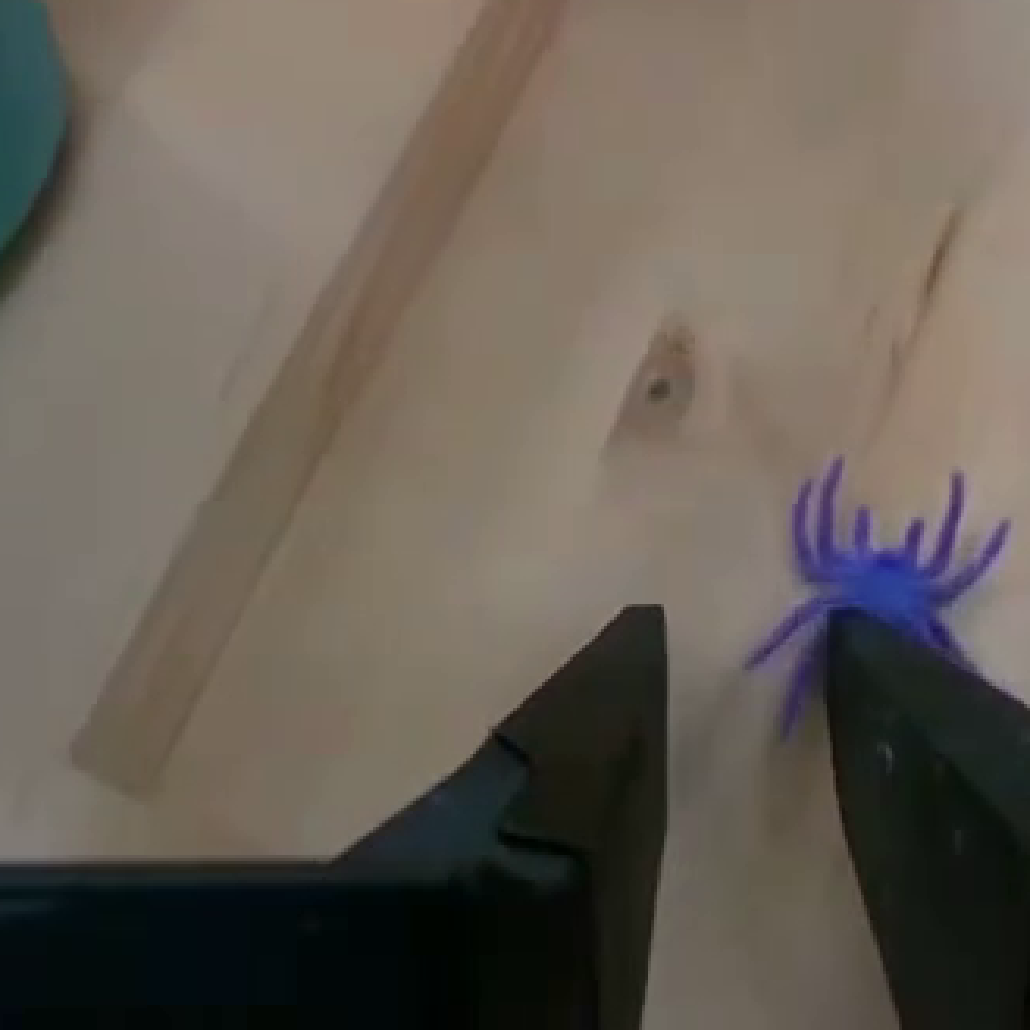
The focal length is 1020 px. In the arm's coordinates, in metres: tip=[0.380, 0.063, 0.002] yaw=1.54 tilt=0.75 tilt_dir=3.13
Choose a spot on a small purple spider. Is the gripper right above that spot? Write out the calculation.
Small purple spider: at (875, 577)
Where the gripper would land: (746, 668)
Offset right in the picture ≈ 0.016 m
Offset up in the picture ≈ 0.010 m
Picture right, in the arm's axes = (cos(yaw), sin(yaw)) = (cos(1.54), sin(1.54)) = (0.031, 1.000)
Picture up, in the arm's axes = (-sin(yaw), cos(yaw)) = (-1.000, 0.031)
Move = offset right × picture right + offset up × picture up = 0.016 × (0.031, 1.000) + 0.010 × (-1.000, 0.031) = (-0.010, 0.016) m
Goal = tip + move = (0.380, 0.063) + (-0.010, 0.016) = (0.370, 0.079) m
Distance to move = √((-0.010)² + 0.016²) = 0.019 m
Lined up (within 0.02 m)? 0.019 < 0.02, so yes
